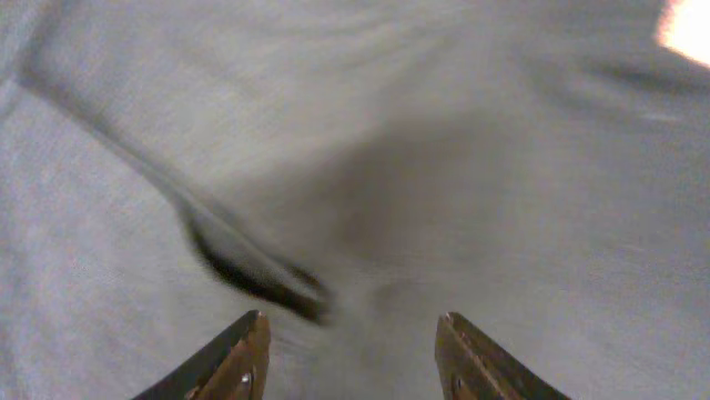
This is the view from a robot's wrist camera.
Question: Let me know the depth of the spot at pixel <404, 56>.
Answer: Around 149 mm.

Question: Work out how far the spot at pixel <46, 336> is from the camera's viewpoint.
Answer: Around 150 mm.

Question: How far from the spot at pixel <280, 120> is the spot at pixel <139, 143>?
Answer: Around 61 mm.

